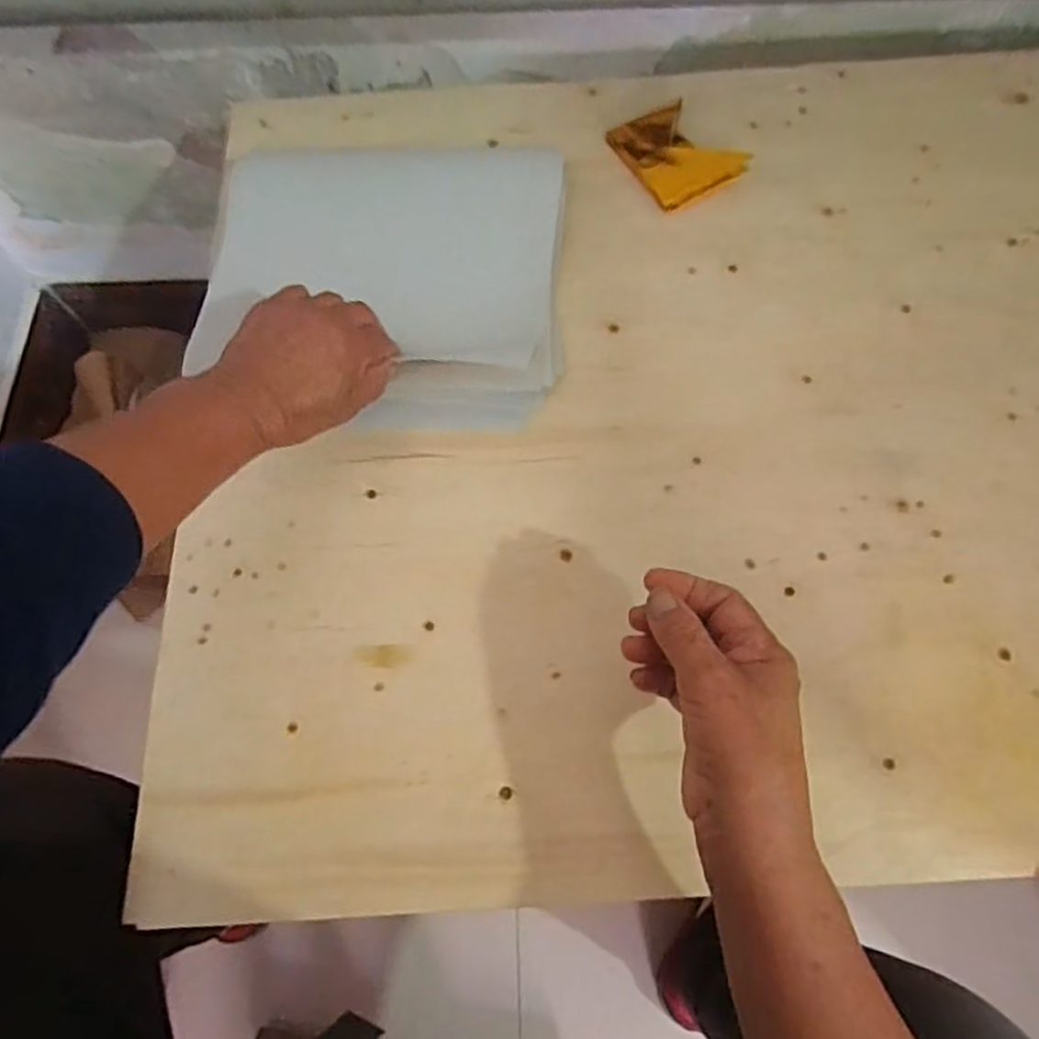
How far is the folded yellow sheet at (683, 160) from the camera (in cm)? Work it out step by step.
Edge pixels: (605, 133), (750, 160)
True size ≈ 11.8 cm
Size in pixels = sqrt((750 - 605)^2 + (160 - 133)^2) = 147 px
Focal length ≈ 690 px
Depth = focal length * true size / size in pixels = 690 * 11.8 / 147 = 55.4 cm
